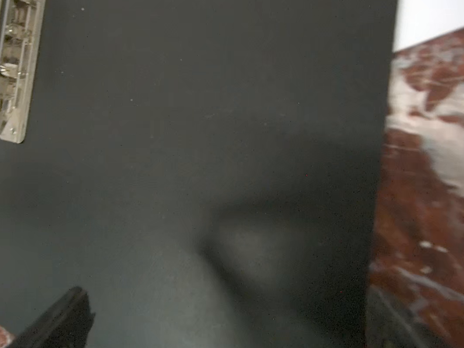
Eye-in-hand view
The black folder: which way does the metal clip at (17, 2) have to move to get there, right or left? Right
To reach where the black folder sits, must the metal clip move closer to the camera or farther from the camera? Closer
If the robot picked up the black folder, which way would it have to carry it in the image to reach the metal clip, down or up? Up
